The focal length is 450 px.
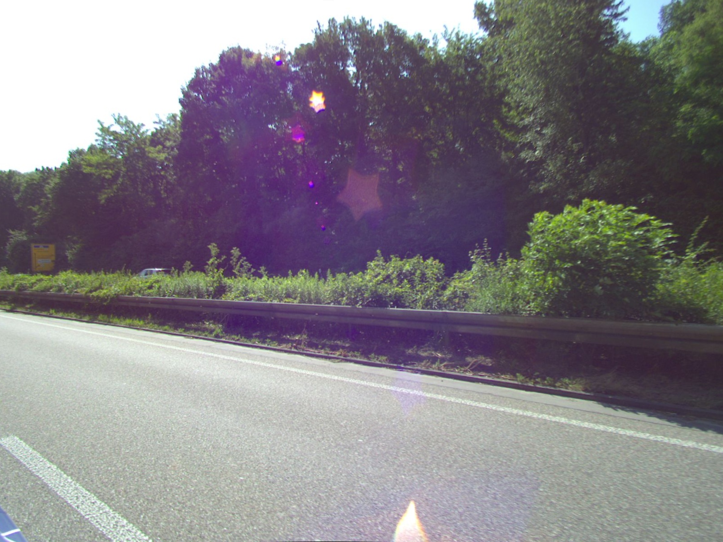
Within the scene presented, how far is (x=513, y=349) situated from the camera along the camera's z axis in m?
7.27

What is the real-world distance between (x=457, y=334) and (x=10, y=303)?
24.7 meters

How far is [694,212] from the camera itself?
1909cm

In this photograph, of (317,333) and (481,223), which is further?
(481,223)

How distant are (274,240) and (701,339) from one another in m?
31.7

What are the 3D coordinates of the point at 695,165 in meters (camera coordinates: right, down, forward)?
(13.01, -4.03, 18.53)

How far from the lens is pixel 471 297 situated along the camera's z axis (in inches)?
302

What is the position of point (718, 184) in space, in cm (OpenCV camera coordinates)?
(1414, -333, 1892)

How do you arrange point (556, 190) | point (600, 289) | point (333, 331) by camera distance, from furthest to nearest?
point (556, 190)
point (333, 331)
point (600, 289)

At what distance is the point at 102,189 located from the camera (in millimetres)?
57642

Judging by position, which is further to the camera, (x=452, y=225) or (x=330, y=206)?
(x=330, y=206)

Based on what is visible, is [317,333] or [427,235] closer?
[317,333]

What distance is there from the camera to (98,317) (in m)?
14.6

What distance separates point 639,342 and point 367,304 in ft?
13.3

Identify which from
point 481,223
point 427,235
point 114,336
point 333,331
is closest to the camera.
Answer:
point 333,331

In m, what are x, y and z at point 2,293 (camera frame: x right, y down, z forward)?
(-18.30, 1.11, 21.76)

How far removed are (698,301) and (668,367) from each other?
40.2 inches

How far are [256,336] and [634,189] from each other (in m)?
18.7

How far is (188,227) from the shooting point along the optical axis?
1839 inches

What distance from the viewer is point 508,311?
21.2ft

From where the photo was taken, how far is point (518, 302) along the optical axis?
6565 millimetres

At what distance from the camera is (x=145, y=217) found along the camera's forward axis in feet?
176

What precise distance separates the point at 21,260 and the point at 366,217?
6848 cm
